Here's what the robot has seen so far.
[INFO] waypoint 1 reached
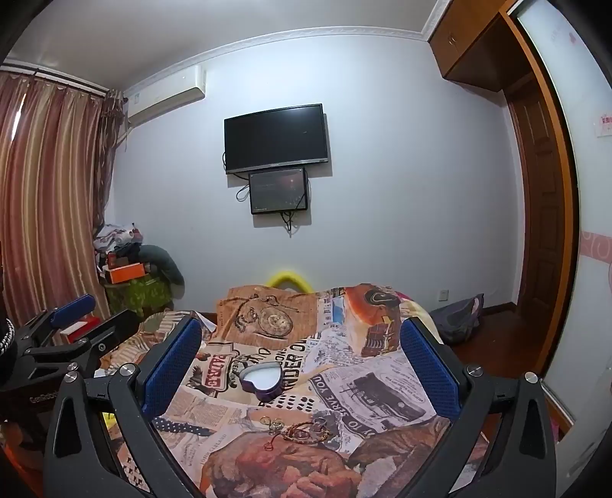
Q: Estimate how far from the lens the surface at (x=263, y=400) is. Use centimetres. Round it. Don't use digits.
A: Forty-two centimetres
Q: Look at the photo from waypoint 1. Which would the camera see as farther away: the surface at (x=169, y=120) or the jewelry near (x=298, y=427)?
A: The surface at (x=169, y=120)
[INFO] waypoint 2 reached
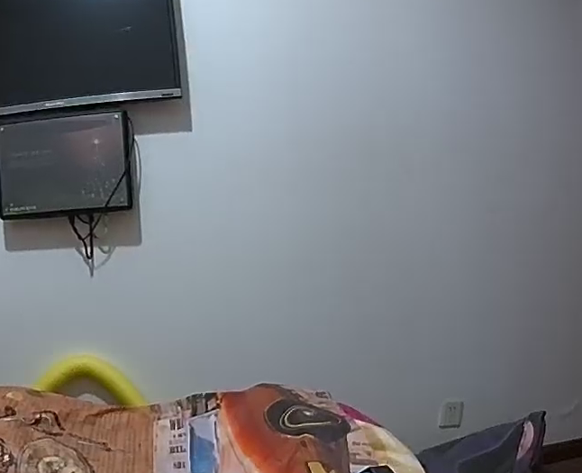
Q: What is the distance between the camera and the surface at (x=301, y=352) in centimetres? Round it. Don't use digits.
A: One hundred sixty-nine centimetres
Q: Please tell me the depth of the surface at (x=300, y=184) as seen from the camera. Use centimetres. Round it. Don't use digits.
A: One hundred sixty-seven centimetres
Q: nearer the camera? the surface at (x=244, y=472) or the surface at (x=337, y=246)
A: The surface at (x=244, y=472)
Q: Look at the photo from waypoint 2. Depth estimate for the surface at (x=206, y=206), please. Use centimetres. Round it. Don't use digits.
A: One hundred sixty-two centimetres
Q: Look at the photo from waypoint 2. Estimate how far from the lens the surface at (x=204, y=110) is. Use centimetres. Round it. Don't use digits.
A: One hundred sixty-one centimetres
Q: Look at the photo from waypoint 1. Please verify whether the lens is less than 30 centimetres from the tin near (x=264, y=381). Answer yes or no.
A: No
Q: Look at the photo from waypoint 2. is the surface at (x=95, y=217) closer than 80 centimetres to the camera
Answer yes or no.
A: No
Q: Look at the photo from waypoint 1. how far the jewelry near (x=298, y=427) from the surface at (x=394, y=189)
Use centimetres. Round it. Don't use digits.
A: One hundred fifty-six centimetres
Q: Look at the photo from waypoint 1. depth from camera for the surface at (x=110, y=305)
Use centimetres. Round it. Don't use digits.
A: One hundred forty-five centimetres
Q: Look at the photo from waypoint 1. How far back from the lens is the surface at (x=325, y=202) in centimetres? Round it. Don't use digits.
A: One hundred fifty-nine centimetres
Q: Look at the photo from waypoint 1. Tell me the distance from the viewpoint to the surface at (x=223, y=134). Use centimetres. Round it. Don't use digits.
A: One hundred fifty-nine centimetres
